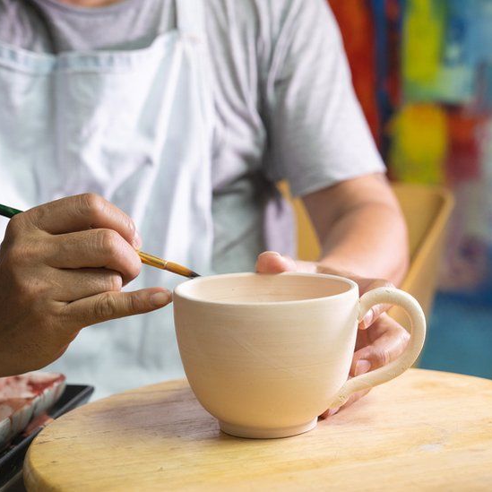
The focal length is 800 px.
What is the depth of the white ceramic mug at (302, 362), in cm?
57.7
